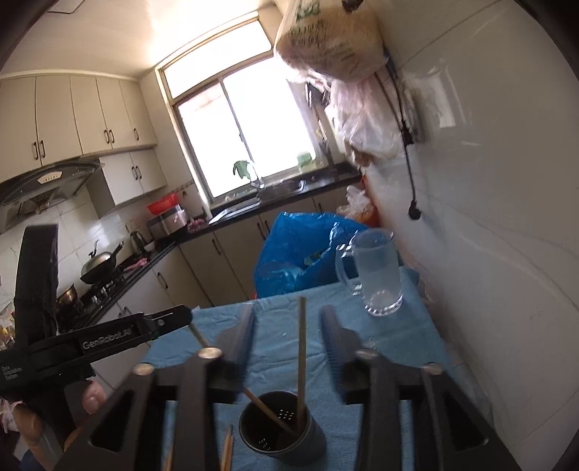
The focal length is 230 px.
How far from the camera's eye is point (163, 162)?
194.7 centimetres

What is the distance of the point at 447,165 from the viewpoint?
0.335m

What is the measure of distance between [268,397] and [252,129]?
6.733 feet

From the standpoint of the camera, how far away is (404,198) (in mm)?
662

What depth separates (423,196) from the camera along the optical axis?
49.9 centimetres

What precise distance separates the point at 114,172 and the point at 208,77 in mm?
1241

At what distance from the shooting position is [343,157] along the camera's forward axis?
5.622 ft

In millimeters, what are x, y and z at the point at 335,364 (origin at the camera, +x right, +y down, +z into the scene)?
(18, 48, 74)

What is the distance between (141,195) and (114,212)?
1.042 feet

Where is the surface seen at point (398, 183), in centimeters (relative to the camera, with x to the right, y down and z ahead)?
(35.8, -17.5, 67.1)

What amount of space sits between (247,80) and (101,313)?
2106 millimetres

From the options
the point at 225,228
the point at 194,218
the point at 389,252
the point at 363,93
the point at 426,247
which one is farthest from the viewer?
the point at 194,218

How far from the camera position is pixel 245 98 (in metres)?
1.771

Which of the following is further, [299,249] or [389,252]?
[299,249]

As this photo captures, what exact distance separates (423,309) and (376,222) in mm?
881

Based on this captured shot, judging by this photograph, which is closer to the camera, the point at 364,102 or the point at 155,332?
the point at 155,332

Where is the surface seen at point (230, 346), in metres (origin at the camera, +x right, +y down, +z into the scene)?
(-0.024, 0.044, 0.080)

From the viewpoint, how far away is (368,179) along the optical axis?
3.722 feet

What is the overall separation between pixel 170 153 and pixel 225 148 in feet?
1.835

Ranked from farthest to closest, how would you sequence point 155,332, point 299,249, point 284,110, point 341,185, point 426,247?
point 284,110, point 341,185, point 299,249, point 426,247, point 155,332

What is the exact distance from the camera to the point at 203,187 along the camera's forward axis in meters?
2.095

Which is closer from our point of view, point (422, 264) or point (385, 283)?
point (385, 283)

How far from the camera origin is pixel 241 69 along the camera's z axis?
5.434 feet
